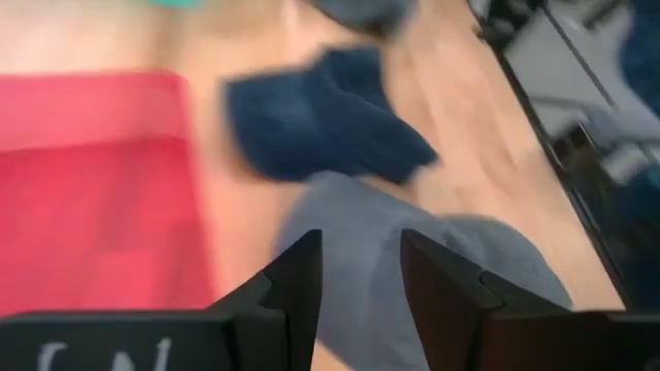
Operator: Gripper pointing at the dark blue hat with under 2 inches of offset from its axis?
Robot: yep
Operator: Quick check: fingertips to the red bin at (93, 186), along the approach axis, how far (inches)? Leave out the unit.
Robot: 6.1
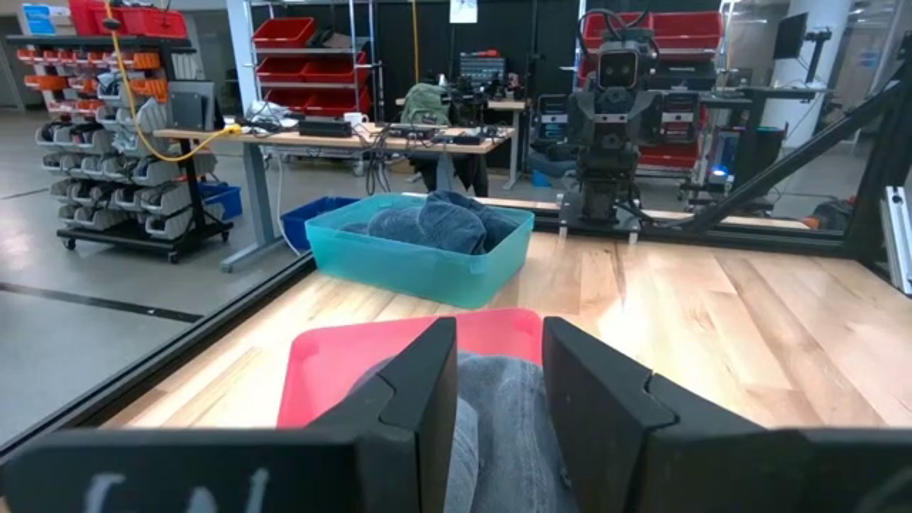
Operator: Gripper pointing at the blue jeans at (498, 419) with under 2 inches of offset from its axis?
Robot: nope
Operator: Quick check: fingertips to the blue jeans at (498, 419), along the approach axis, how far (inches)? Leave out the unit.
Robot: 3.2
